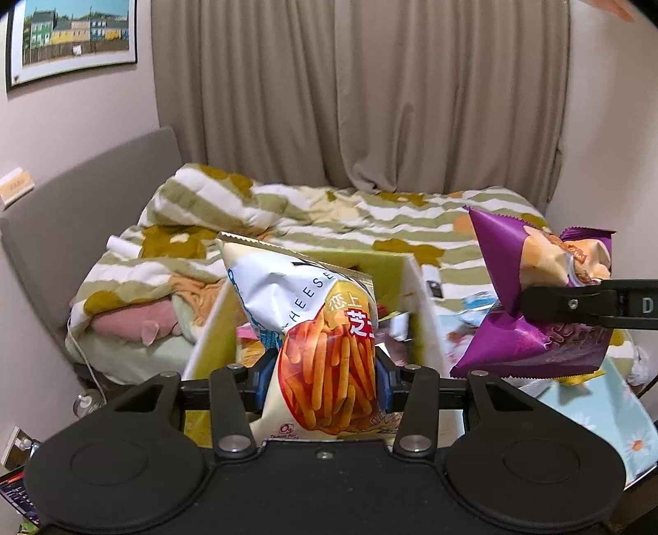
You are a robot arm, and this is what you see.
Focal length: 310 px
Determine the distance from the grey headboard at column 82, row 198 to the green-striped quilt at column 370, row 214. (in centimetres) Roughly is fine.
~114 centimetres
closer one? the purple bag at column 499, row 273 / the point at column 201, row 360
the purple bag at column 499, row 273
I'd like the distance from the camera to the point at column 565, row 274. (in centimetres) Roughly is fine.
~13 centimetres
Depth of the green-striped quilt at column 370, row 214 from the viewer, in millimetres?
~1235 millimetres
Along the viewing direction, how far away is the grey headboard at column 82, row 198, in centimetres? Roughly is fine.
~82 centimetres
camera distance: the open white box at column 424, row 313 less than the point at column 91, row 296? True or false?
true
